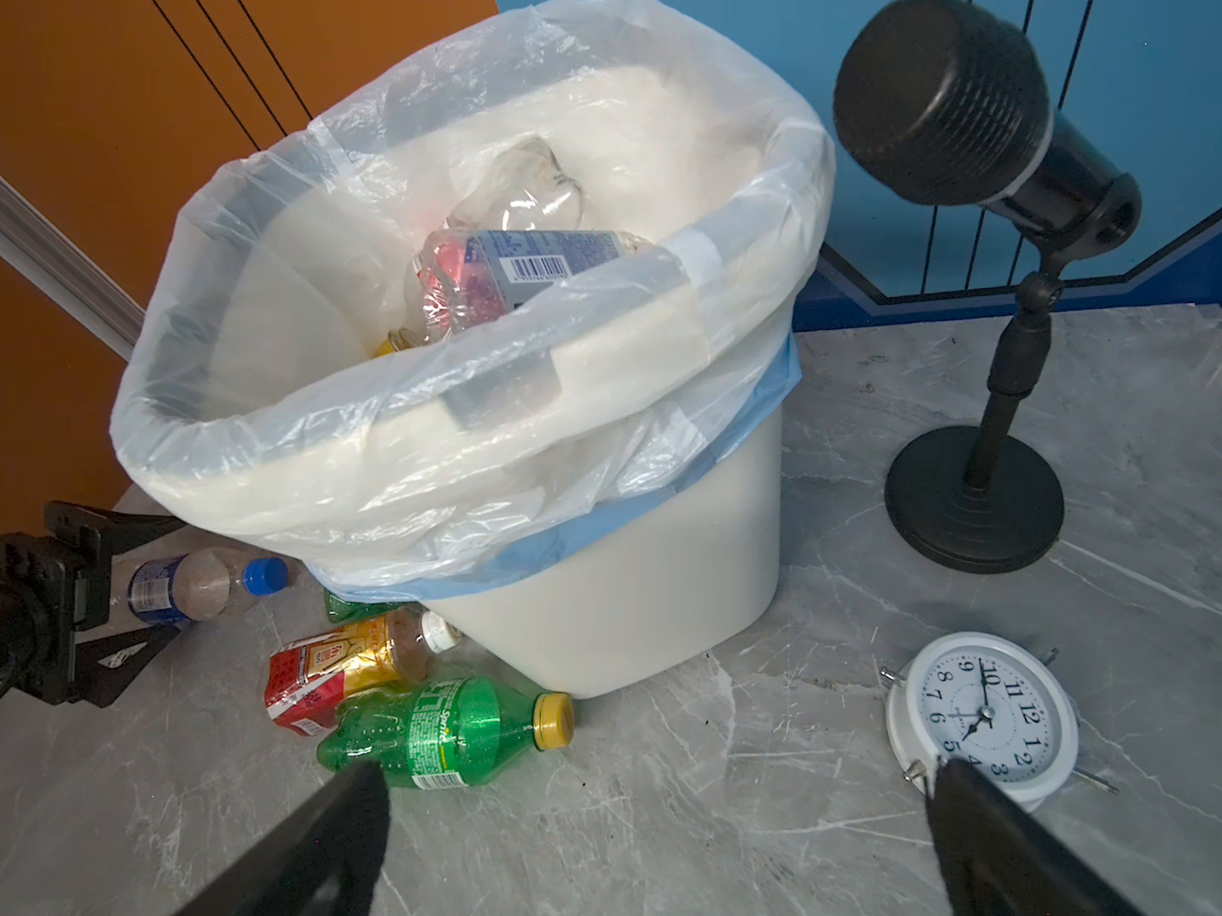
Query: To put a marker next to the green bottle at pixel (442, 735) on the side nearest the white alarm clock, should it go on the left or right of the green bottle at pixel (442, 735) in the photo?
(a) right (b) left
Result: (a) right
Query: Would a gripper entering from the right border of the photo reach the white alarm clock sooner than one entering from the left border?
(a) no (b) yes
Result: (b) yes
